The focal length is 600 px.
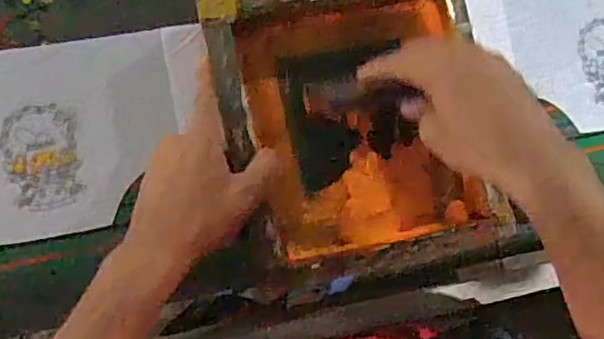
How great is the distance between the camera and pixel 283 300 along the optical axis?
1.584 feet

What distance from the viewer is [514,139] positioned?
372mm

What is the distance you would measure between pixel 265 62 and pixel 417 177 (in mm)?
167

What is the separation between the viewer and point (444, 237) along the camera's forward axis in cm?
49.9

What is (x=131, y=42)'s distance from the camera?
1.709 feet

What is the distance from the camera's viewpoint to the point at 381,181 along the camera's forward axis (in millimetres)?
531

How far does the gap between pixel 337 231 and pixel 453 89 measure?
0.188 m

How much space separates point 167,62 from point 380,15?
18.4cm

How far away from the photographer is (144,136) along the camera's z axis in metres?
0.518

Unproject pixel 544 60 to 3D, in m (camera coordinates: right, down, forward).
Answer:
(0.230, -0.104, 0.556)

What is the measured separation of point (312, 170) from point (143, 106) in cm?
15.2

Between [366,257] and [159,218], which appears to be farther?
[366,257]

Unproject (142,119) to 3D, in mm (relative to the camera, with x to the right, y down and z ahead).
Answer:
(-134, -42, 518)

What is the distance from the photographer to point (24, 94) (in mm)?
512

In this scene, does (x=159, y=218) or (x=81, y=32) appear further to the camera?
(x=81, y=32)

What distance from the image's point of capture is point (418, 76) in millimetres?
410

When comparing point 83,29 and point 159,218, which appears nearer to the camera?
point 159,218

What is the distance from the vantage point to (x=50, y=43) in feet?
1.703

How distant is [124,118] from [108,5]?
9.9 centimetres

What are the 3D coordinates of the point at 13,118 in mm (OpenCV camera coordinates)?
(-234, -41, 510)

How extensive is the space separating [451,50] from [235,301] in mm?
244
